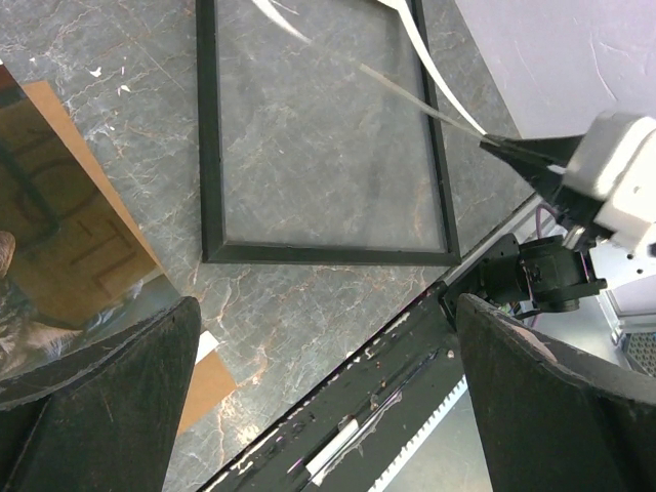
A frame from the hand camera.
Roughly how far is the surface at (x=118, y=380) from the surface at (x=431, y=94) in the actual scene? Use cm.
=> 61.7cm.
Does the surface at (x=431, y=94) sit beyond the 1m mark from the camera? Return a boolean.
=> False
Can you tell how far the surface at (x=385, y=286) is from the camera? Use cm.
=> 51.6cm.
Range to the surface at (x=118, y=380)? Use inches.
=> 3.6in.
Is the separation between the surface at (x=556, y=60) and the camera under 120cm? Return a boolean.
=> True
